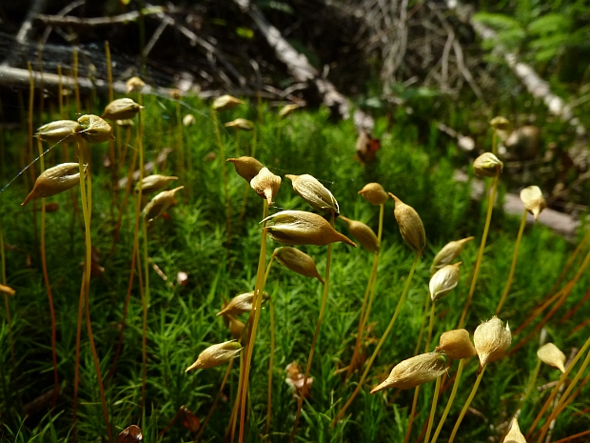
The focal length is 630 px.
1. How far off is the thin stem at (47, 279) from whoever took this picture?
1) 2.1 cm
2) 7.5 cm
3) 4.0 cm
2) 7.5 cm
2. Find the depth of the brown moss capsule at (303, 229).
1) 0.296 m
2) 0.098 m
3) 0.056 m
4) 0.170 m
3) 0.056 m
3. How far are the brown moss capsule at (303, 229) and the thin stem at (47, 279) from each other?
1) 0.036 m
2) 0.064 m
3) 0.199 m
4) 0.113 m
1) 0.036 m
